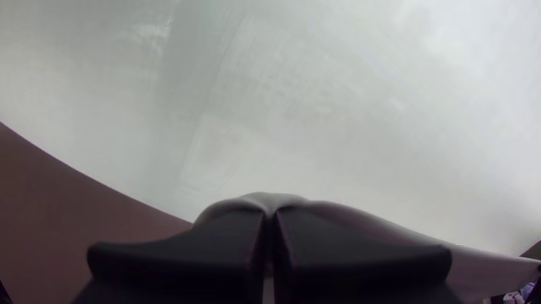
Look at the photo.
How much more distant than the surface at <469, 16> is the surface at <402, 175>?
It's 15.5 cm deeper.
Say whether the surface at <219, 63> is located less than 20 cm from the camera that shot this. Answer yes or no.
No.
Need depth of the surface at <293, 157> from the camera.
Its depth is about 33.2 cm.
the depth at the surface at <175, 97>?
About 28.1 cm.
